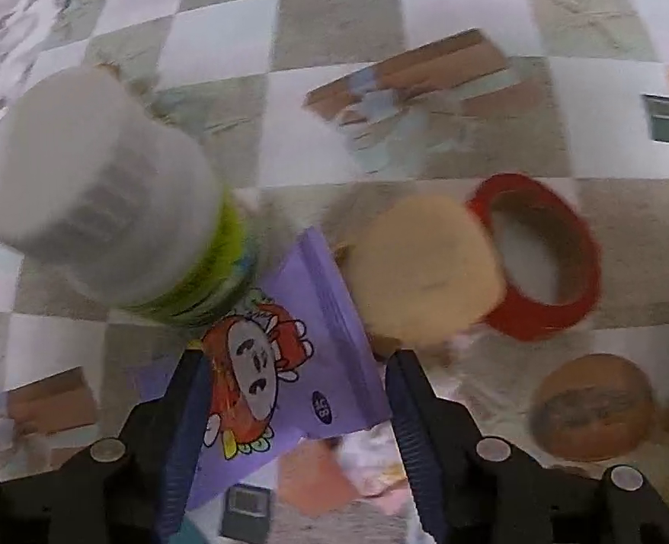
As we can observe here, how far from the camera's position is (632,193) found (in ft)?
0.54

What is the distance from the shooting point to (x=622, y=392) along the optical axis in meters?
0.15

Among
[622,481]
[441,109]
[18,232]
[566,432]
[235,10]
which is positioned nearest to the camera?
[622,481]

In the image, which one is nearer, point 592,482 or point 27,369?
point 592,482

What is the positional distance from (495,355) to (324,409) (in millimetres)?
69

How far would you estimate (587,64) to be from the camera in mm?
183

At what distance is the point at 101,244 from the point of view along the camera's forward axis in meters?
0.10

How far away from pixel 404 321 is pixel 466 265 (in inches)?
0.94

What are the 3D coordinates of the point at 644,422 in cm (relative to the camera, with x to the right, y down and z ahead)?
(11.9, 5.9, 14.3)

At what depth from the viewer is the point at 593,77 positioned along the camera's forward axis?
181mm

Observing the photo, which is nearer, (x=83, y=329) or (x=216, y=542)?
(x=216, y=542)

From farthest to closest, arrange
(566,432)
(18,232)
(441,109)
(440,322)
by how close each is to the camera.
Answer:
(441,109) → (566,432) → (440,322) → (18,232)

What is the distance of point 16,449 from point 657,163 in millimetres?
332

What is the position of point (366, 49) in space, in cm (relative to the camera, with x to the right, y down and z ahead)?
(1.7, -10.7, 20.7)

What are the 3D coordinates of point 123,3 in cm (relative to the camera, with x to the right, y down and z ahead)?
(-14.2, -18.4, 25.8)

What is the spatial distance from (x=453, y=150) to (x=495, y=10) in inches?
3.48

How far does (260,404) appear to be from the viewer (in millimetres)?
140

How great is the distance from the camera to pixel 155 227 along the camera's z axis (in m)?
0.11

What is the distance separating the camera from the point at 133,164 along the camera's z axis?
97 mm

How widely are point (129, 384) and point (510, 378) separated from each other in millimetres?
154

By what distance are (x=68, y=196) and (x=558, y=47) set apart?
0.705 feet

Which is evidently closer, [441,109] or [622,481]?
[622,481]

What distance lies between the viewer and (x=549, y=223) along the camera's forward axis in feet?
0.53
